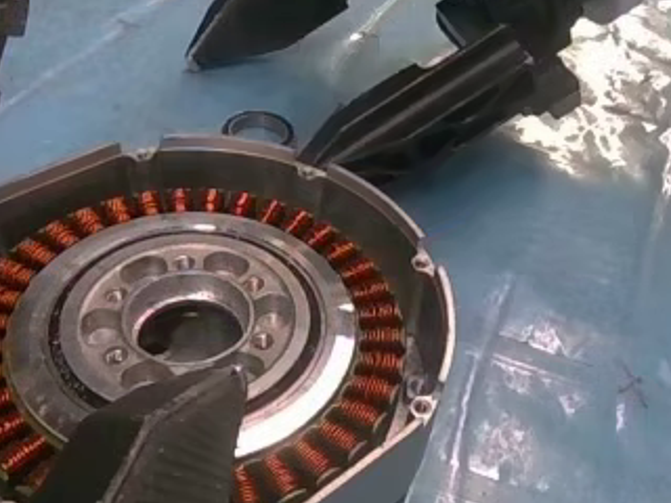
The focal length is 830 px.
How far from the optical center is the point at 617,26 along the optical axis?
31.6 cm

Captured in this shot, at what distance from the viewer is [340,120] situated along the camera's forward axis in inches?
8.41

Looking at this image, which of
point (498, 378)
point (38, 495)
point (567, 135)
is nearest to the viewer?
point (38, 495)

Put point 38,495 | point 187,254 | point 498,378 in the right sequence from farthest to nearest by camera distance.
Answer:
point 498,378, point 187,254, point 38,495

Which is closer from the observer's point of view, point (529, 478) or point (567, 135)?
point (529, 478)

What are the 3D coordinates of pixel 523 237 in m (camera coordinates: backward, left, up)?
(-0.225, -0.052, 0.003)

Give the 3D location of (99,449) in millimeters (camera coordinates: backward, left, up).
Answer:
(-78, 22, -19)

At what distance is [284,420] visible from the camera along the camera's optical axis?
0.143m

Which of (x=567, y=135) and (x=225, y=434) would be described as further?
(x=567, y=135)

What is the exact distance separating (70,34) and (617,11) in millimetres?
168

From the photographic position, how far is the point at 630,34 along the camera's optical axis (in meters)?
0.313

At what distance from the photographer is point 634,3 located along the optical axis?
8.63 inches

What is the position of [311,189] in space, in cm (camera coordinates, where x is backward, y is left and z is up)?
(-18.1, 0.5, 1.3)

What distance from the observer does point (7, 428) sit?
0.462 ft

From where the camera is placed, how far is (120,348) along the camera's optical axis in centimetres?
15.1

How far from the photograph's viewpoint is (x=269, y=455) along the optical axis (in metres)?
0.140

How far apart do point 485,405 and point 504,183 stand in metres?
0.082

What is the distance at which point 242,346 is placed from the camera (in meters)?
0.151

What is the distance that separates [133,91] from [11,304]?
0.114 m

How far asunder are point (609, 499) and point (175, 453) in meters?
0.115

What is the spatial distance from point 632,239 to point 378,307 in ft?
0.329

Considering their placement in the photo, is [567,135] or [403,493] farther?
[567,135]

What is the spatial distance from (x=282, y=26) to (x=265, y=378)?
15.0 cm
